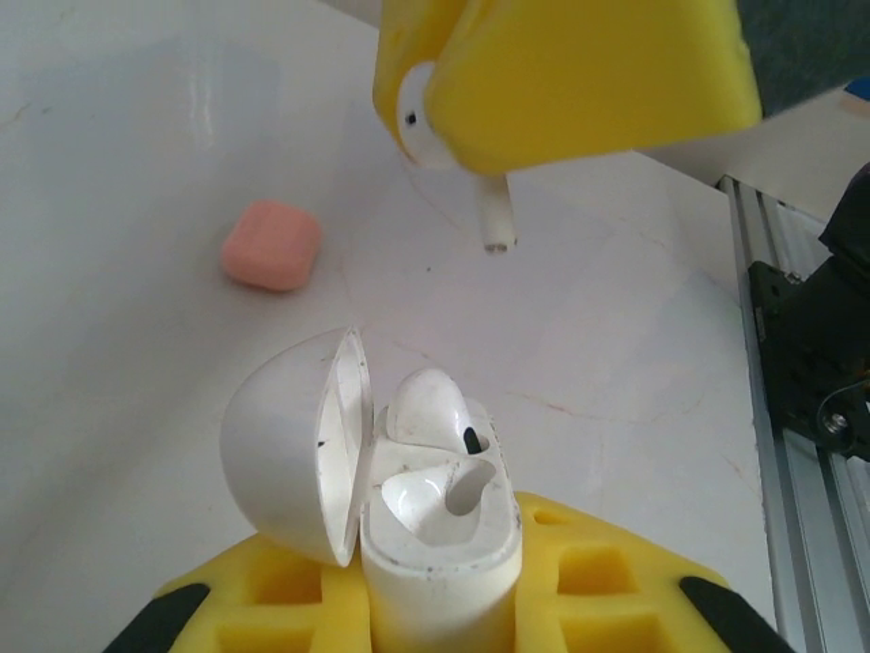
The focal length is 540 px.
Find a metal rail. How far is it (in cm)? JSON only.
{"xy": [806, 506], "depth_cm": 28.9}
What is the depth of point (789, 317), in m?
0.38
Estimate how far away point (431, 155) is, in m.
0.08
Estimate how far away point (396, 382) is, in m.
0.26
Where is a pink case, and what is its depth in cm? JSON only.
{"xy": [273, 245], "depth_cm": 27.5}
